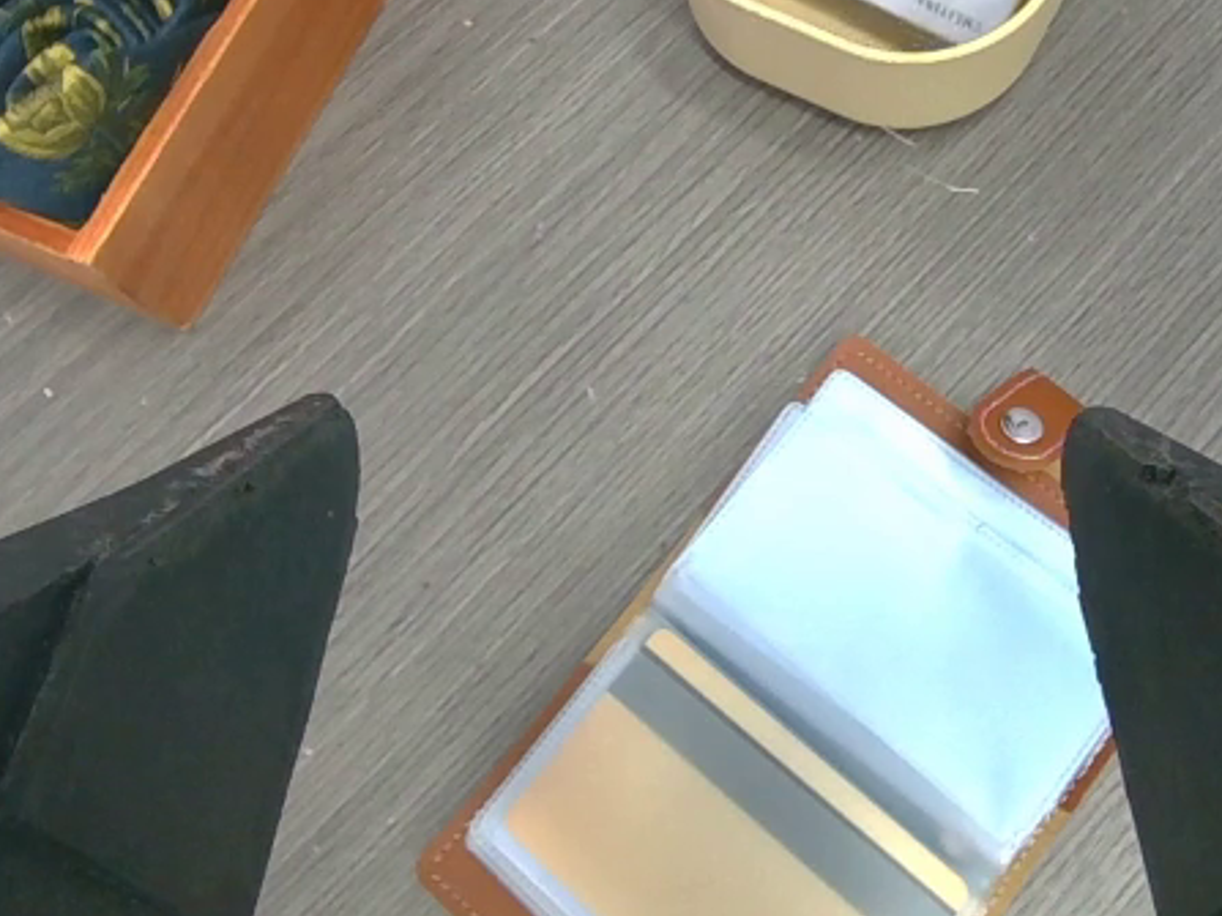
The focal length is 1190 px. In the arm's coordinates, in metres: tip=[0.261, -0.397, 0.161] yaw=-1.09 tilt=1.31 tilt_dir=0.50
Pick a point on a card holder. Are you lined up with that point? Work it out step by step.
Card holder: at (854, 695)
Going straight down, the gripper lands at: (762, 611)
Offset right in the picture ≈ 0.020 m
Offset up in the picture ≈ -0.018 m
Picture right, in the arm's axes = (cos(yaw), sin(yaw)) = (cos(-1.09), sin(-1.09)) = (0.462, -0.887)
Picture up, in the arm's axes = (-sin(yaw), cos(yaw)) = (0.887, 0.462)
Move = offset right × picture right + offset up × picture up = 0.020 × (0.462, -0.887) + (-0.018) × (0.887, 0.462) = (-0.007, -0.026) m
Target = tip + move = (0.261, -0.397) + (-0.007, -0.026) = (0.254, -0.423) m
Distance to move = √((-0.007)² + (-0.026)²) = 0.027 m
Lined up (within 0.02 m)? 0.027 ≥ 0.02, so no
